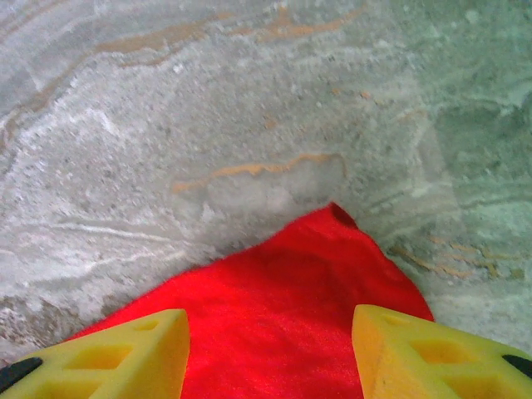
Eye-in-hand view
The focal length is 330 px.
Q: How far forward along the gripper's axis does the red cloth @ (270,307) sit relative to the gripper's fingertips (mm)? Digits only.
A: 21
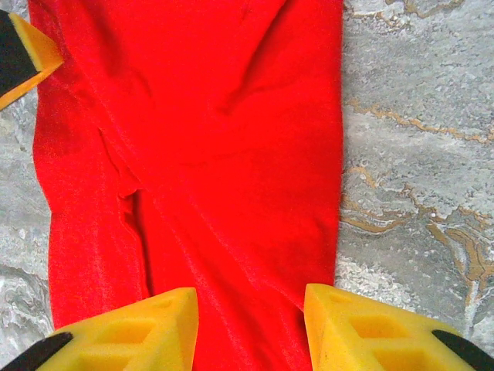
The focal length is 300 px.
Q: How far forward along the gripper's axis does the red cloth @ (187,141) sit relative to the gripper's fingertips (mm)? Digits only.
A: 103
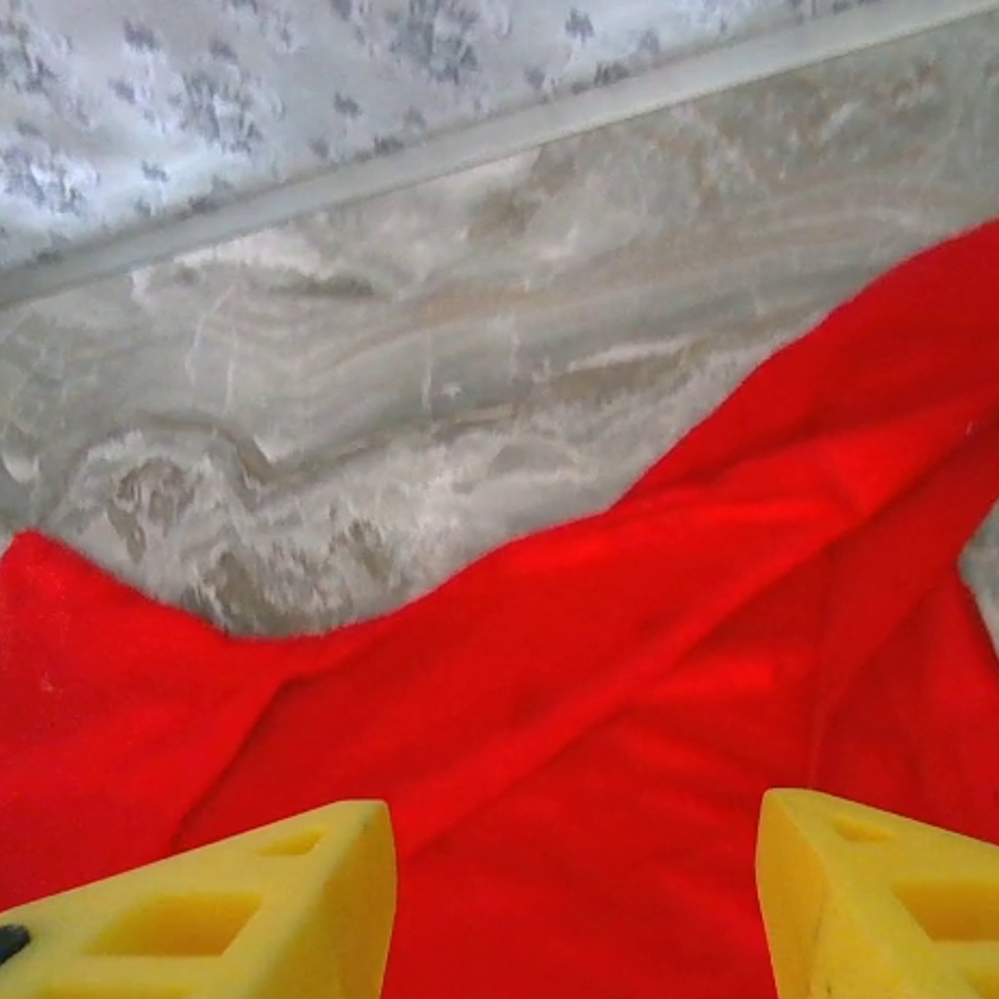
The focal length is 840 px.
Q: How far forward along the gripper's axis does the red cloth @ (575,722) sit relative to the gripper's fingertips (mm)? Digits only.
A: 152
